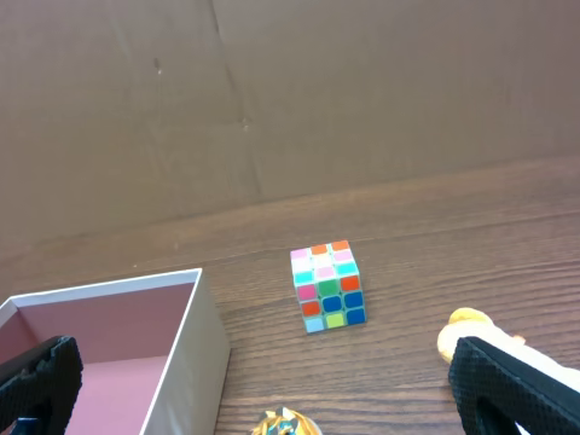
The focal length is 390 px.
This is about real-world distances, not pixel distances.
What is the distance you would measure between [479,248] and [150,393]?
0.35 metres

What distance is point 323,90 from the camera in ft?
1.81

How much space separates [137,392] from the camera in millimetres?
333

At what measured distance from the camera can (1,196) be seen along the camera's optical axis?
0.65 metres

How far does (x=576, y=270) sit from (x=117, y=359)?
17.13 inches

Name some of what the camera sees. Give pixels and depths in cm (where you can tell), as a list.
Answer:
- gold disc toy (286, 425)
- colour cube (326, 288): 34.1 cm

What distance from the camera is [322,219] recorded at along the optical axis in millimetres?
555

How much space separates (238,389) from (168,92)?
16.65 inches

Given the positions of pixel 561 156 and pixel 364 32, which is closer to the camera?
pixel 364 32

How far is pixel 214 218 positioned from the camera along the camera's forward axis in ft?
2.08

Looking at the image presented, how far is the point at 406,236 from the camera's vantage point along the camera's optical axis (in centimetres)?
47.6

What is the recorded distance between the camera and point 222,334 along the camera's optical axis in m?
0.34

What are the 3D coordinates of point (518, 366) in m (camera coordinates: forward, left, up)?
(0.078, -0.044, -0.029)

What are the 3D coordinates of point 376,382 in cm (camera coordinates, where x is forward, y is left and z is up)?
(30.2, -6.5, -12.5)

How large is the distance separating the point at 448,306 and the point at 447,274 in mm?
46

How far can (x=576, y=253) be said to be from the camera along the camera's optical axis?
393 millimetres

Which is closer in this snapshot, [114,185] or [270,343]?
[270,343]

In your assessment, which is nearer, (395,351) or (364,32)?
(395,351)
